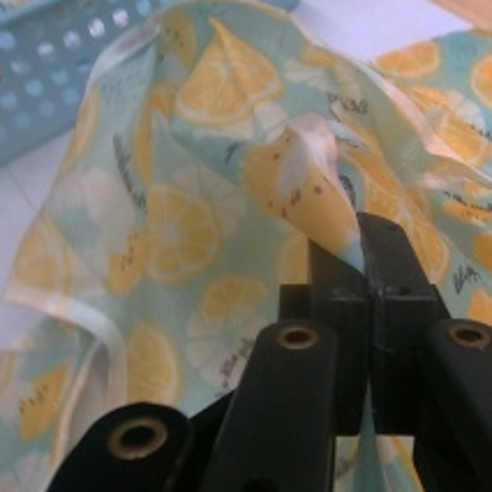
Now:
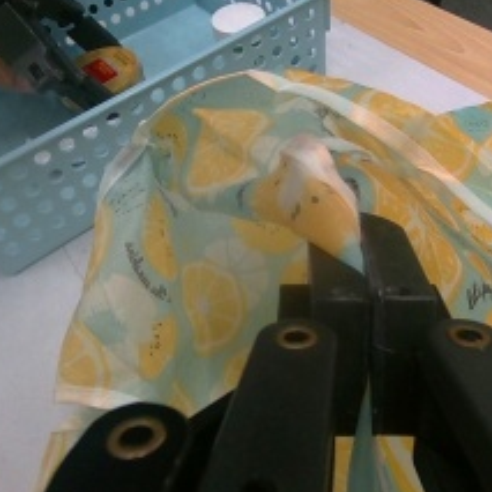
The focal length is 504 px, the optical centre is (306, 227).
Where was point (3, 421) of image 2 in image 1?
out of view
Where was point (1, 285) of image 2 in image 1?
out of view
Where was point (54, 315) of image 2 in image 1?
out of view
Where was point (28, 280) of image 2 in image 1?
out of view
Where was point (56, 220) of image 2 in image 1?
out of view
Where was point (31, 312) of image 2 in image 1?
out of view
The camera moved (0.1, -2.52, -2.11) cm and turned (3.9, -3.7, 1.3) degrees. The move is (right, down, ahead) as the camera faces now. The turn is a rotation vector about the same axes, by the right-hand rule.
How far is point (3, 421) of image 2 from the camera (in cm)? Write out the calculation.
Match in image 1: out of view, so can't triangulate
Depth ~ 26.1 cm
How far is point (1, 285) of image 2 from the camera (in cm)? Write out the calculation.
Match in image 1: out of view, so can't triangulate
Depth ~ 31.6 cm
